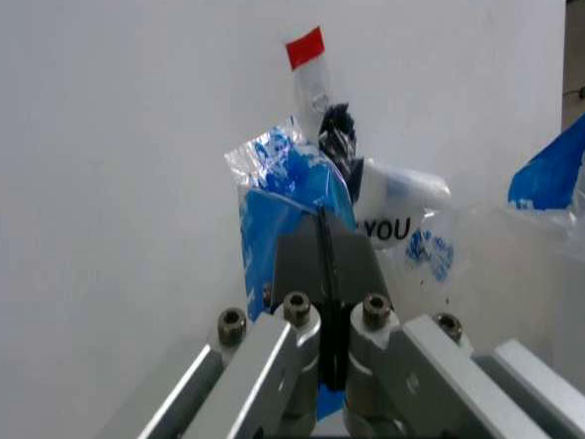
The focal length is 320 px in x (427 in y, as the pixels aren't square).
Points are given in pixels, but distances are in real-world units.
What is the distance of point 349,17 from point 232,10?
15.8 cm

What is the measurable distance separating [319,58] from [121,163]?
0.846ft

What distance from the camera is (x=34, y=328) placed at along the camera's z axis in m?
0.348

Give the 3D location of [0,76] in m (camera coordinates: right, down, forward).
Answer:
(-0.272, -0.100, 0.298)

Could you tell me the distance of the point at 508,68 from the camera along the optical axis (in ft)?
1.865

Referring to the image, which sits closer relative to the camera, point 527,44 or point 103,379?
point 103,379

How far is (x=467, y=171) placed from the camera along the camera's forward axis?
0.573m

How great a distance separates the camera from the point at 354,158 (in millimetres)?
432

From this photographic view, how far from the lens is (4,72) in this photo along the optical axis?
0.299 meters

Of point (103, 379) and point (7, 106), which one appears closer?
point (7, 106)

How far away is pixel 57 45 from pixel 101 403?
0.309 meters

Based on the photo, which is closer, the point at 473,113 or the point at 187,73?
the point at 187,73

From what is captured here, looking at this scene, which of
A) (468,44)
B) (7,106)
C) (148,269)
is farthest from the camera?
(468,44)

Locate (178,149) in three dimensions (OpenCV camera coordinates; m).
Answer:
(-0.132, -0.060, 0.373)

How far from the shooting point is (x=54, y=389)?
0.369m

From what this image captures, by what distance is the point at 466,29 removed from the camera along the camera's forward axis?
51.3cm

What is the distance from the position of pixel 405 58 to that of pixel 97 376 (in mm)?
523

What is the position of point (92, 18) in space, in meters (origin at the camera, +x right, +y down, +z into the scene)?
(-0.198, -0.149, 0.318)

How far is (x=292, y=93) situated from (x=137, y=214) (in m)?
0.217

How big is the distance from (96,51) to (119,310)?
0.216 meters

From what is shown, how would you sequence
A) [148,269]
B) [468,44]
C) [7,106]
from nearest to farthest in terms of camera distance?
[7,106] < [148,269] < [468,44]

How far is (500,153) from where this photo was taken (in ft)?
1.969

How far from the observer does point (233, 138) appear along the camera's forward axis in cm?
39.6
